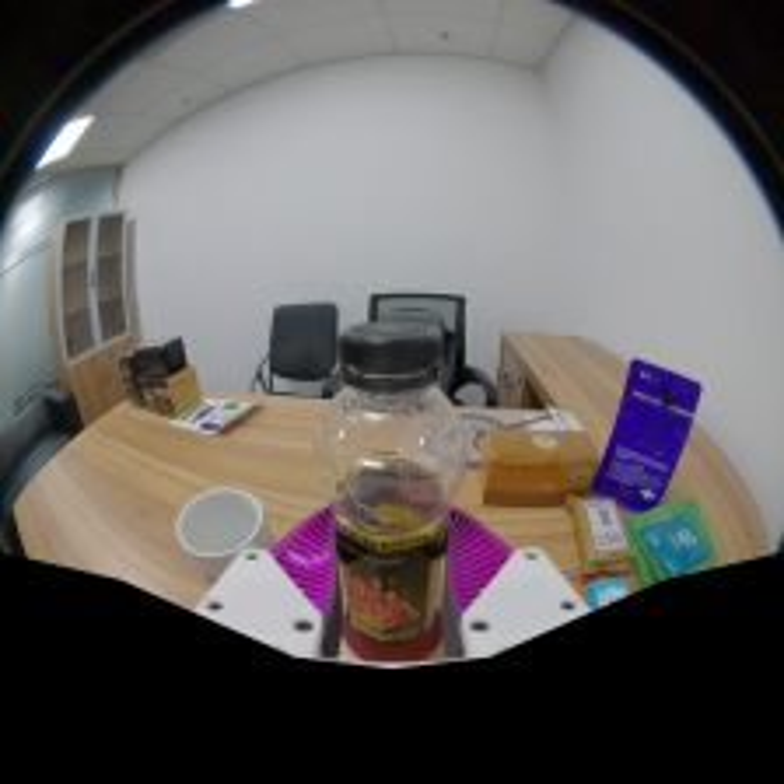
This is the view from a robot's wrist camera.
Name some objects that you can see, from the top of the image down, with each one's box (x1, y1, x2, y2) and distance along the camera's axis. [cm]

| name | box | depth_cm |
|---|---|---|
| black office chair | [368, 294, 497, 406] | 127.1 |
| black office chair | [252, 301, 340, 399] | 147.5 |
| brown cardboard box | [140, 368, 203, 416] | 54.1 |
| white booklet | [172, 399, 259, 434] | 58.0 |
| brown cardboard box | [480, 430, 598, 508] | 33.2 |
| white cup | [175, 486, 276, 581] | 24.7 |
| brown snack packet | [567, 494, 634, 574] | 23.4 |
| blue packet | [588, 578, 630, 609] | 19.2 |

